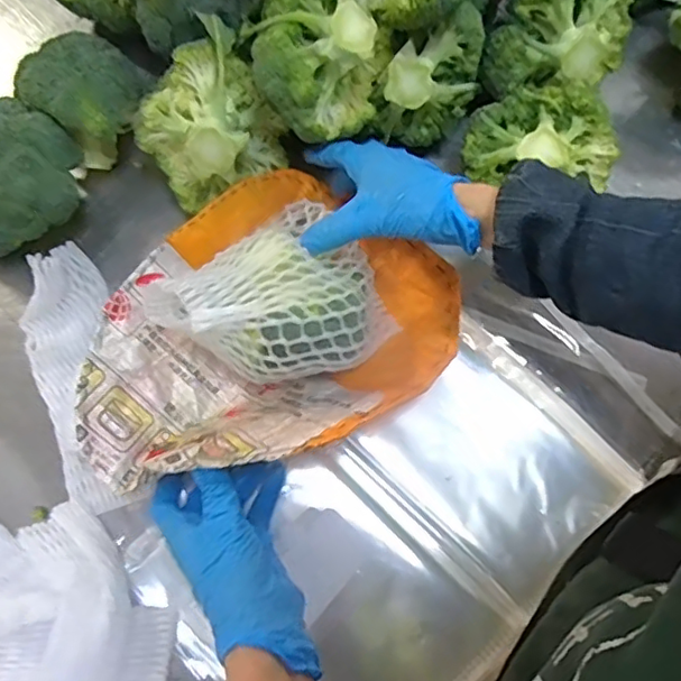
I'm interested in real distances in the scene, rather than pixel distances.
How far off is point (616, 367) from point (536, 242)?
216 mm

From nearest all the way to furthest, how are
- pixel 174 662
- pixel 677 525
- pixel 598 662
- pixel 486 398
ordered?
pixel 598 662 < pixel 677 525 < pixel 174 662 < pixel 486 398

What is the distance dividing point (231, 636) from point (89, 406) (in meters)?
0.22

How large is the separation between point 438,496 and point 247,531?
184mm

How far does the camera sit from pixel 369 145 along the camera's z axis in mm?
522

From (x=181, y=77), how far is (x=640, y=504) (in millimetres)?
482

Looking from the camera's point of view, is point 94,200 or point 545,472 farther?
point 94,200

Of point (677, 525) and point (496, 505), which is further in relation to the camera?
point (496, 505)

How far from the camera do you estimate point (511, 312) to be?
0.57 metres

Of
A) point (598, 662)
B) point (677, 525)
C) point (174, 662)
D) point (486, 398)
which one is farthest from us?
point (486, 398)

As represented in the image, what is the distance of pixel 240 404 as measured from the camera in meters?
0.53

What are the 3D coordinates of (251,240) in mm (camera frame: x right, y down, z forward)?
(-67, -75, 482)

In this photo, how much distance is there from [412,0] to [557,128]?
6.04 inches

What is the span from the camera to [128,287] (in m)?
0.52

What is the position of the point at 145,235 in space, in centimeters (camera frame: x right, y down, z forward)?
(-18.3, -9.9, 60.1)

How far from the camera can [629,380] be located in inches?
21.89

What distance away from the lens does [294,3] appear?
0.48 m

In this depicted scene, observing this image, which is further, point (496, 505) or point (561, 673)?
point (496, 505)

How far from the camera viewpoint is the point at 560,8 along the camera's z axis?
531 millimetres

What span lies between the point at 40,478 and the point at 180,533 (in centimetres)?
21.3

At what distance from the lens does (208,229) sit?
530 millimetres

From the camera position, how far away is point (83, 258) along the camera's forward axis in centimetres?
56.7

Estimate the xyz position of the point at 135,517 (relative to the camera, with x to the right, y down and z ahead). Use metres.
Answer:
(-0.169, 0.145, 0.526)
